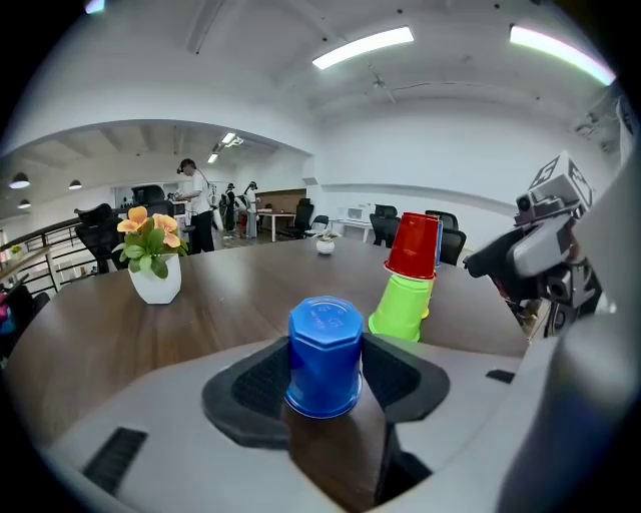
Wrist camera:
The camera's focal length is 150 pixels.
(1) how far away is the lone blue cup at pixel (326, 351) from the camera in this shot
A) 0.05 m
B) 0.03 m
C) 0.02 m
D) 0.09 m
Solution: D) 0.09 m
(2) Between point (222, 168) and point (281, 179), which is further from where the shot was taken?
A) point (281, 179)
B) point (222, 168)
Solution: B) point (222, 168)
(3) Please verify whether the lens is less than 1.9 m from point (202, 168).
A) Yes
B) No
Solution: B) No
